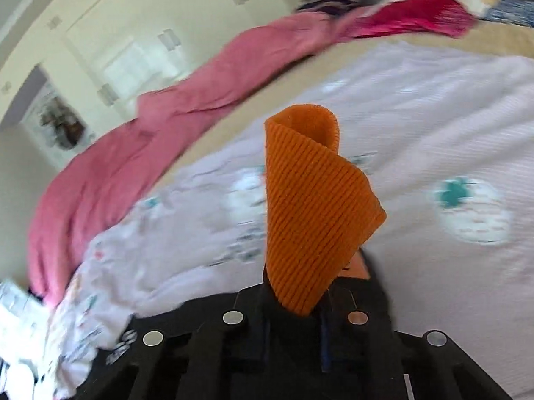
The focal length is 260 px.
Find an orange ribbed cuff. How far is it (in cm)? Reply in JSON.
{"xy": [323, 205], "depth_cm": 8.4}
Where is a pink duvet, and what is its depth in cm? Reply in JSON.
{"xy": [92, 194], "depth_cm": 83.3}
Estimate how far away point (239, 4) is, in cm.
195.5
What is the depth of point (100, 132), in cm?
200.7
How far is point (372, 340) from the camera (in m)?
0.06
